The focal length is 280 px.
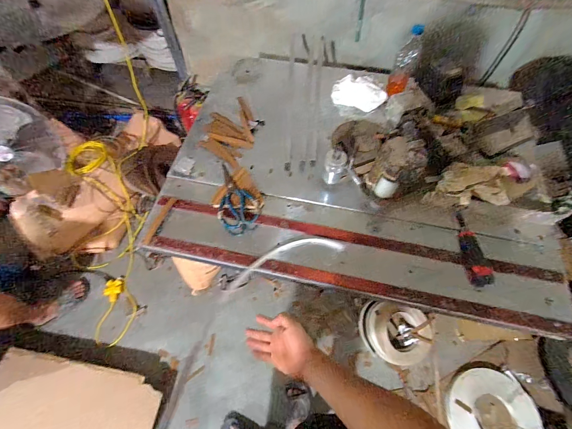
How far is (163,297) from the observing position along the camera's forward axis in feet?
4.812

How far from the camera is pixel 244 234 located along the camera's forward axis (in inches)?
29.81

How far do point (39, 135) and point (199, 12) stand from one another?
109.5 centimetres

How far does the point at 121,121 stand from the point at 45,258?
102.8 centimetres

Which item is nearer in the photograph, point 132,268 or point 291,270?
point 291,270

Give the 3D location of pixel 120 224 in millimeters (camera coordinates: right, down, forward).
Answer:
(-928, 55, 1554)

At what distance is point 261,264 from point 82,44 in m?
2.136

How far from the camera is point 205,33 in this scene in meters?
1.455

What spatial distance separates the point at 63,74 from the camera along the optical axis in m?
1.802

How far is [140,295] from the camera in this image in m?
1.482

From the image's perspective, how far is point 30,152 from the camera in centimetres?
152.5

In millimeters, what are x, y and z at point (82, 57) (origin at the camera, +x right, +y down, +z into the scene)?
(-1379, -1063, 1879)

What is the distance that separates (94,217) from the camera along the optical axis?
1536mm

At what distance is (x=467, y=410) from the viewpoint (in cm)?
120.5

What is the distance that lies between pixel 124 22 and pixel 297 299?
2214mm

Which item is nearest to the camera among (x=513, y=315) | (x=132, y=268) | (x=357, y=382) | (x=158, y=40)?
(x=357, y=382)

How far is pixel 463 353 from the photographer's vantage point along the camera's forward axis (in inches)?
54.36

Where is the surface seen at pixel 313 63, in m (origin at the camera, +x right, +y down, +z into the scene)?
(0.108, -0.585, 1.076)

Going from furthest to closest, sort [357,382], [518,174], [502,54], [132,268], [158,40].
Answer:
[158,40]
[132,268]
[502,54]
[518,174]
[357,382]

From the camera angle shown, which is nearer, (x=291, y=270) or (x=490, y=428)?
(x=291, y=270)

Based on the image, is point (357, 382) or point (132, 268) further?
point (132, 268)

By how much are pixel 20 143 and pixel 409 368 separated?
2.293 metres

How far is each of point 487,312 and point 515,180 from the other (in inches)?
15.39
